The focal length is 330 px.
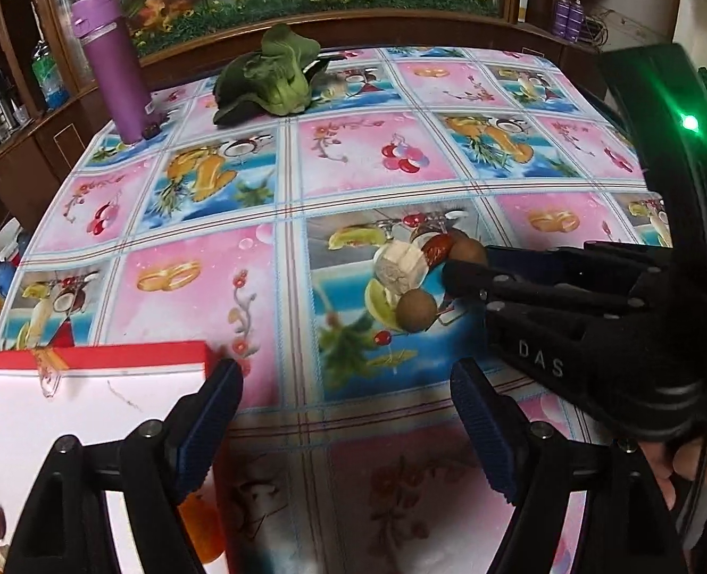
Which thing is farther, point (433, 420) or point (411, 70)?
point (411, 70)

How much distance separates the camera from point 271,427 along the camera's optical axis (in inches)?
5.81

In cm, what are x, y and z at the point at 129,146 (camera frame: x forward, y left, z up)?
(32.8, 29.7, 18.5)

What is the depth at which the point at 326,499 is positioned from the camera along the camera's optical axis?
0.127m

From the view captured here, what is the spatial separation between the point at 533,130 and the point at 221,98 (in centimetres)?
34.5

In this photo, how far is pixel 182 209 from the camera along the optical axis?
24.0cm

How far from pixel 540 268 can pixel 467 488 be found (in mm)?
116

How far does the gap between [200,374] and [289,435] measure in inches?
2.30

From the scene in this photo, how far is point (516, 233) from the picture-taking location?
21.2cm

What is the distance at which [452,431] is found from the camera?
0.143 m

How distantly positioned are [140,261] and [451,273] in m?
0.218

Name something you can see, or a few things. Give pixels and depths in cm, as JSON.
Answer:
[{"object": "red tray", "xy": [83, 354], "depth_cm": 13.5}]

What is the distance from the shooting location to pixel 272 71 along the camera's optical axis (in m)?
0.265

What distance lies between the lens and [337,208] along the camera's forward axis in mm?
230

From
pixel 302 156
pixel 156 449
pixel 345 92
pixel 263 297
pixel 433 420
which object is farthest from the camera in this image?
pixel 345 92

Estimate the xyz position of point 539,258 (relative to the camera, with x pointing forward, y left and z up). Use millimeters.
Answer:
(153, -99, 14)

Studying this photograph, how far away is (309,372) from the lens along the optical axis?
164 millimetres

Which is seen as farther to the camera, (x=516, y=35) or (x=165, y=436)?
(x=516, y=35)
